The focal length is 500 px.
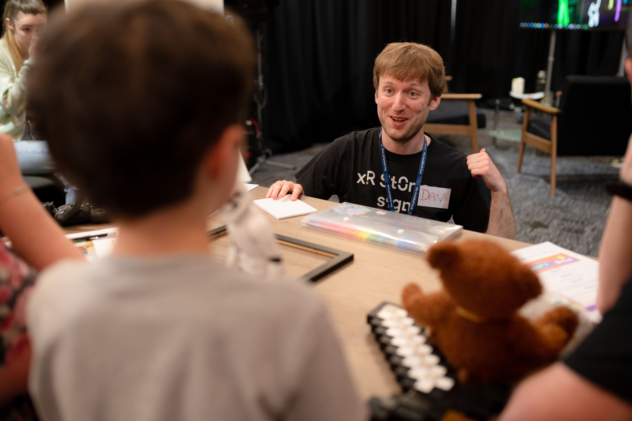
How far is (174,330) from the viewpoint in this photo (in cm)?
44

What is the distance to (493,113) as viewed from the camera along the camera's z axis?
6973 mm

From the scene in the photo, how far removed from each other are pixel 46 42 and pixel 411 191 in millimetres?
1356

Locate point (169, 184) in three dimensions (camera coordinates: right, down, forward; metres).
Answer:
(-0.13, -0.02, 0.45)

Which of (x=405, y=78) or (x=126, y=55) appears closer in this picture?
(x=126, y=55)

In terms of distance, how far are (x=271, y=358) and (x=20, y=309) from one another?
14.7 inches

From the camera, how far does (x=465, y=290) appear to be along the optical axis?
0.66 metres

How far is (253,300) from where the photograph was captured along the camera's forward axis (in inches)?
17.7

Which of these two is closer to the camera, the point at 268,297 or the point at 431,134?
the point at 268,297

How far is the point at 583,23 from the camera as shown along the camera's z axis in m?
5.26

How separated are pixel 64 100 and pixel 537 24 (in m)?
6.02

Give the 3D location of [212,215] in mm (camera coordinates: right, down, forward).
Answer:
(-284, 13, 1380)

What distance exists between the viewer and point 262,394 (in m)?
0.45

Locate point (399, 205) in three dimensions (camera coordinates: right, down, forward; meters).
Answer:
(0.28, -0.02, 1.68)

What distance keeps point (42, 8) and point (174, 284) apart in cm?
291

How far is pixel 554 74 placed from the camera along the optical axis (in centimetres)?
701

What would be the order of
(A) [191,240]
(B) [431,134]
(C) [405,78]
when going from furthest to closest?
(B) [431,134] > (C) [405,78] > (A) [191,240]

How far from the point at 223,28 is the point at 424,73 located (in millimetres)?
1318

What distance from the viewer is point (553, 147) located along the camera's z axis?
147 inches

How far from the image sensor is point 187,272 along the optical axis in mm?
456

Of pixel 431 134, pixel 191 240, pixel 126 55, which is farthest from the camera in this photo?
pixel 431 134

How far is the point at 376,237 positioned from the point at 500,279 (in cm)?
55
